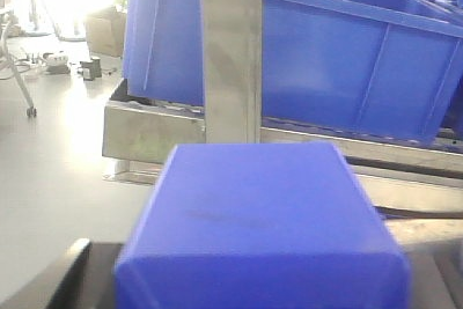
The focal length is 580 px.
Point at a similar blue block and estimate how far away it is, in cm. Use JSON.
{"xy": [263, 273], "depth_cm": 8.0}
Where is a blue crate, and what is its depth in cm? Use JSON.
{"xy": [364, 57], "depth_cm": 73.5}
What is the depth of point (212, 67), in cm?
60.4
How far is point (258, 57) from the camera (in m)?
0.605
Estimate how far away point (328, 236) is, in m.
0.085
